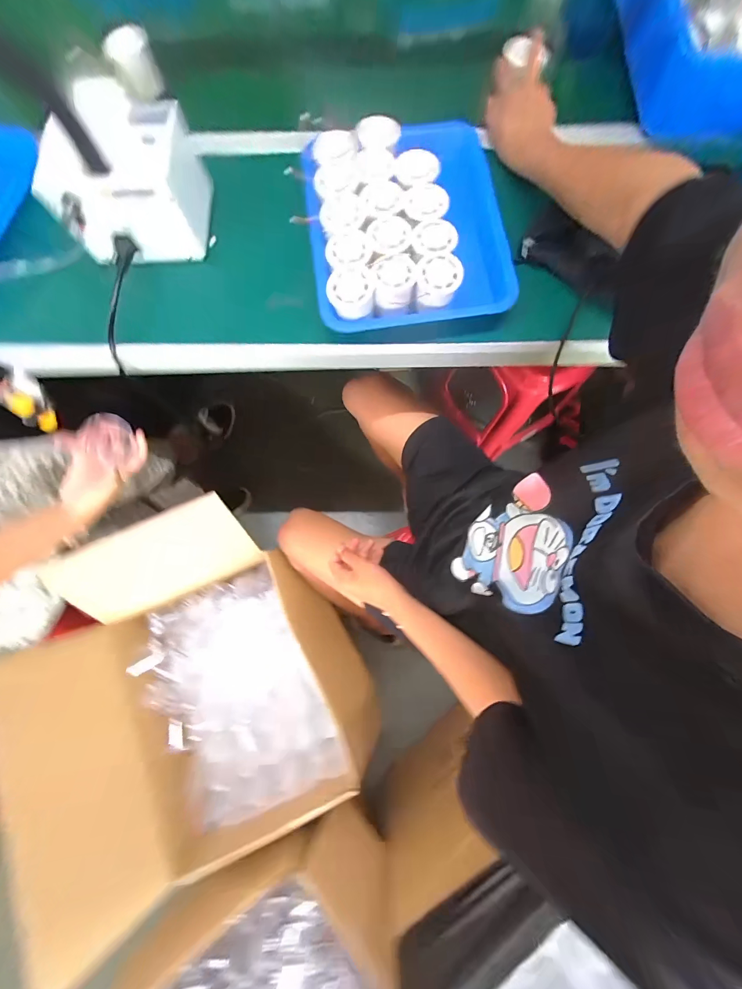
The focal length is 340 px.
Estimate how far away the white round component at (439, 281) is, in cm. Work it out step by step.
Edges: (439, 255), (439, 308)
True span ≈ 6.8 cm
Span in pixels = 308 − 255 = 53 px
Distance = focal length × true span / span in pixels = 340 × 6.8 / 53 = 43.6 cm
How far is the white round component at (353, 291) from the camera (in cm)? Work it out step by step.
Edges: (350, 269), (350, 320)
True span ≈ 6.6 cm
Span in pixels = 320 − 269 = 51 px
Distance = focal length × true span / span in pixels = 340 × 6.6 / 51 = 44.0 cm
